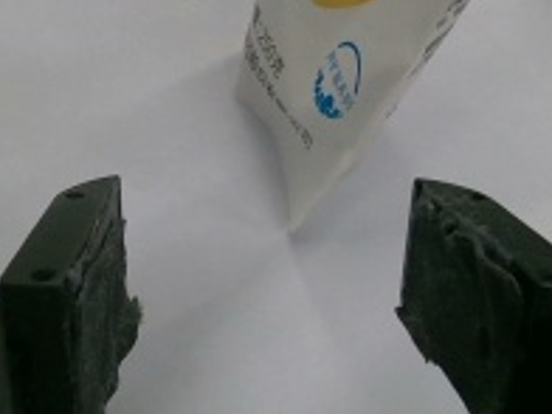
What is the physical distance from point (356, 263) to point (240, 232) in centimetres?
3.4

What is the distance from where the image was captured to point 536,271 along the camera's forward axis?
0.078m

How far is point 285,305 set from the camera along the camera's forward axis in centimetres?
15.9

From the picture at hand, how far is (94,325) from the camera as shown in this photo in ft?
0.262

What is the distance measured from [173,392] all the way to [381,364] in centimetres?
5.5

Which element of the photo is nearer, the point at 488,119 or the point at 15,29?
the point at 15,29

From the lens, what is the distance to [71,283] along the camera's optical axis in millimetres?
71

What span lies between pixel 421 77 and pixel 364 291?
0.306 ft

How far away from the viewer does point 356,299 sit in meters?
0.167

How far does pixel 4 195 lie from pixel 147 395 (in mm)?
61

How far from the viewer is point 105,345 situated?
0.288 ft

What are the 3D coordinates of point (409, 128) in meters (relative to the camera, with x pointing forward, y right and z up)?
(0.210, 0.044, 0.026)

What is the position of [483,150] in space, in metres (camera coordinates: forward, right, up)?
(0.216, 0.069, 0.019)

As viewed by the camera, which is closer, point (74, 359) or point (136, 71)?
point (74, 359)

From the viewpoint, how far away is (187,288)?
0.151 meters

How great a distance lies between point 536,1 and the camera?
27.8 cm

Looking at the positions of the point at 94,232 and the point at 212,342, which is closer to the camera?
the point at 94,232

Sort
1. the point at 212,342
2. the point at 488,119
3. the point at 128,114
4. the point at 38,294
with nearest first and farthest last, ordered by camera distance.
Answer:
the point at 38,294, the point at 212,342, the point at 128,114, the point at 488,119

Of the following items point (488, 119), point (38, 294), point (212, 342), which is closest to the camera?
point (38, 294)

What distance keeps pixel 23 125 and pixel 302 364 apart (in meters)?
0.097

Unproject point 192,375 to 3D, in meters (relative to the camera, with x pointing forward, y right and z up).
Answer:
(0.140, -0.020, -0.039)

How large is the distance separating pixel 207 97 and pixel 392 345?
9.0cm

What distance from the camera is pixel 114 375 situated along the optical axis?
0.311 feet
